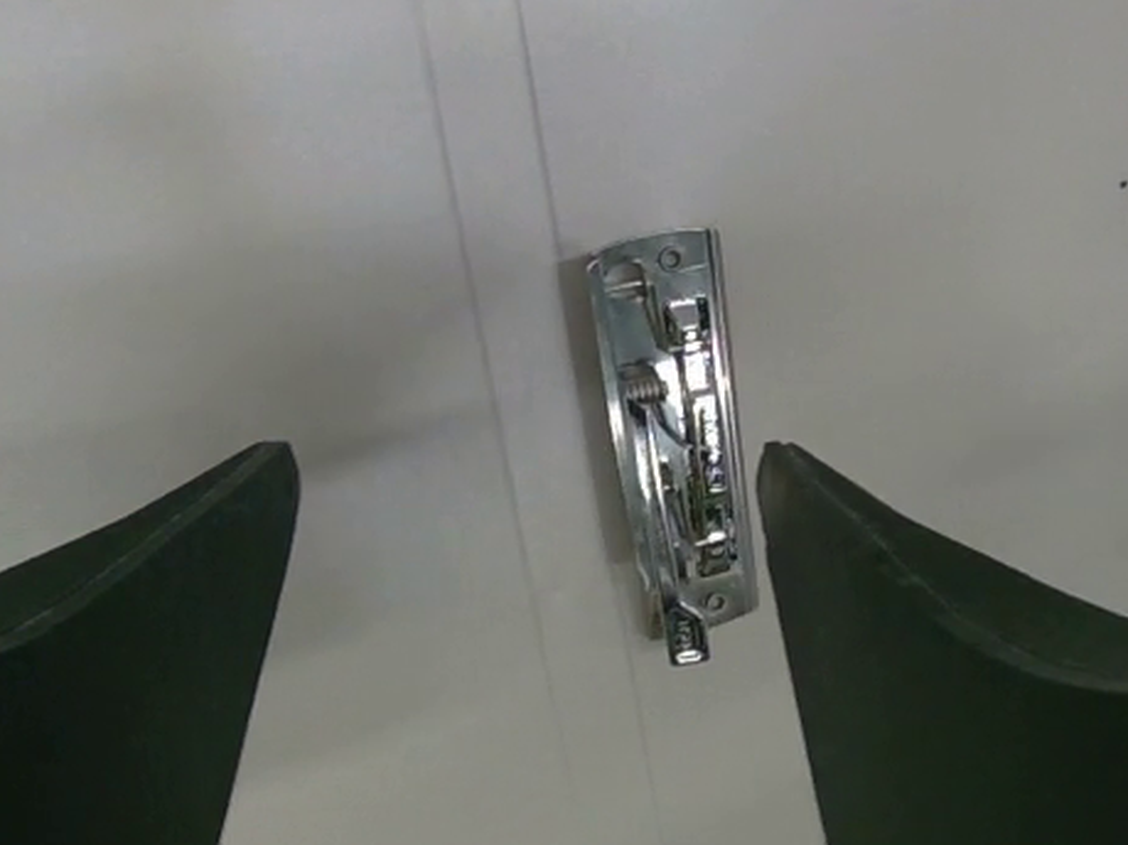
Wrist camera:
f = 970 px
(1) Point to the clip. Answer in JSON.
Solution: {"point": [672, 443]}
